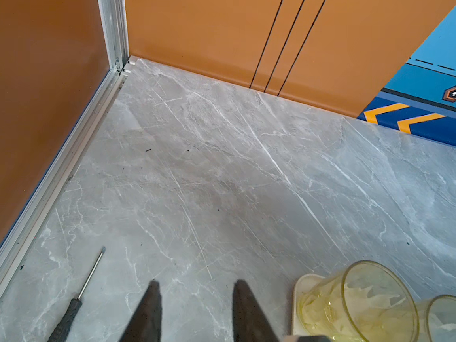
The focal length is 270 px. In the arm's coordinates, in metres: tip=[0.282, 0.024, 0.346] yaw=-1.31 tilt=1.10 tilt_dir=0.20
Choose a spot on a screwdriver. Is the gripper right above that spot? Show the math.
Screwdriver: pixel (58, 337)
Going straight down, the gripper lands at: (161, 340)
Error right in the image: about -0.130 m
Error up in the image: about 0.002 m
Image right, in the arm's axes = (cos(yaw), sin(yaw)) = (cos(-1.31), sin(-1.31)) = (0.258, -0.966)
Image up, in the arm's axes = (-sin(yaw), cos(yaw)) = (0.966, 0.258)
Move = error right * image right + error up * image up = -0.130 * (0.258, -0.966) + 0.002 * (0.966, 0.258) = (-0.032, 0.126) m
Target = tip + move = (0.282, 0.024) + (-0.032, 0.126) = (0.250, 0.150) m
Length of the move = sqrt((-0.032)^2 + 0.126^2) = 0.130 m
Lined up (within 0.02 m)? 0.130 >= 0.02, so no
